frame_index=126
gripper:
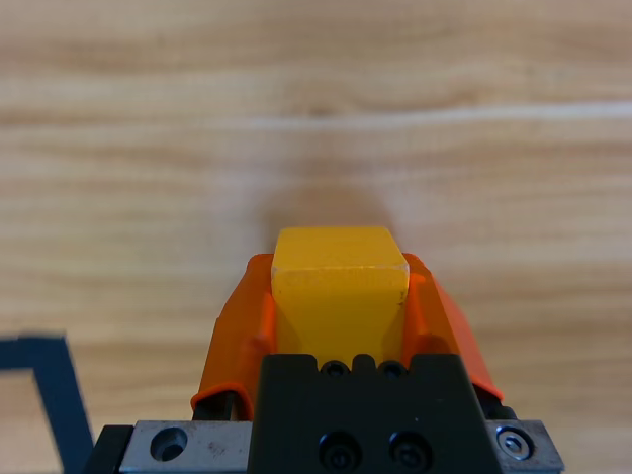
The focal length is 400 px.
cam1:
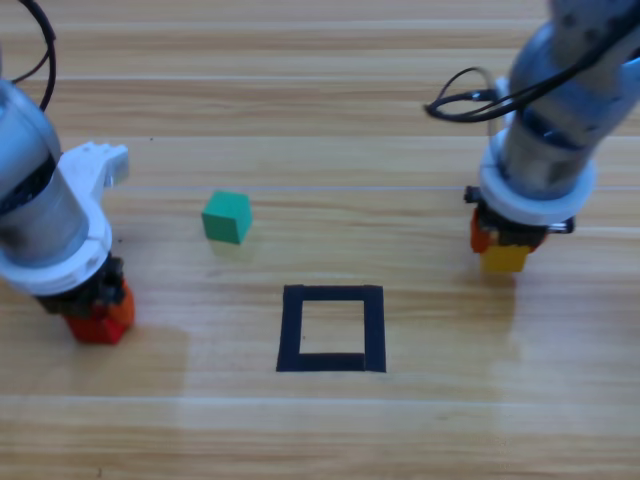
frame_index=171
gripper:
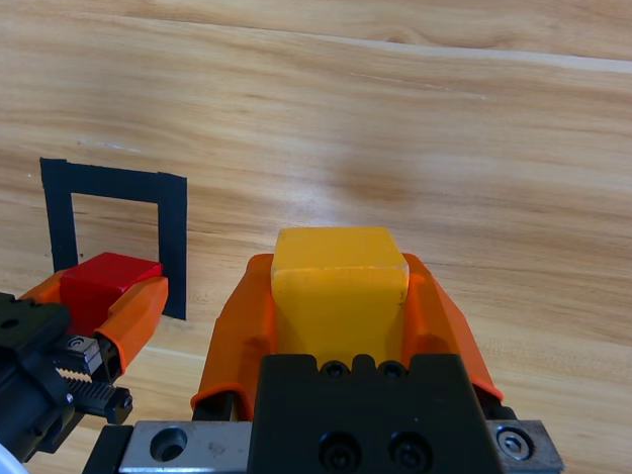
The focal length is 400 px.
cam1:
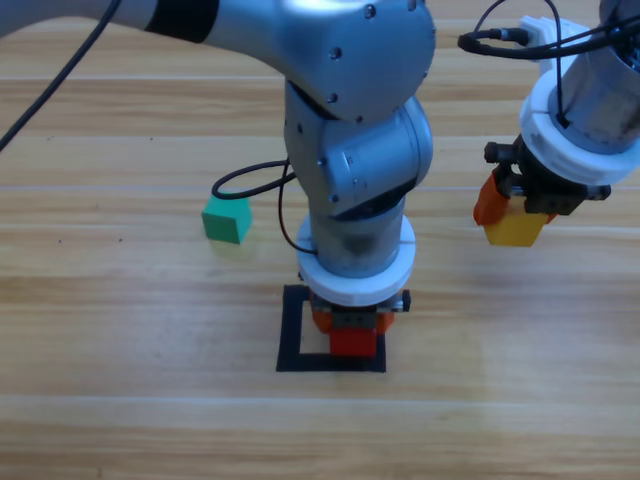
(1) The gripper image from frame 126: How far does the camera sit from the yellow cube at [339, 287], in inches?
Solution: 4.5 in, roughly.
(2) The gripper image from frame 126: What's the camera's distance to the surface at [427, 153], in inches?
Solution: Depth: 6.0 in.
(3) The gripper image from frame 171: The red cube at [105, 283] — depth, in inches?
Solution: Somewhere near 8.7 in.
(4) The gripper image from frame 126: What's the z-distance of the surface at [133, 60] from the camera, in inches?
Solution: 5.5 in.
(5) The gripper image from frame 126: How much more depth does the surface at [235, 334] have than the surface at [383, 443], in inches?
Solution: Something like 1.5 in.
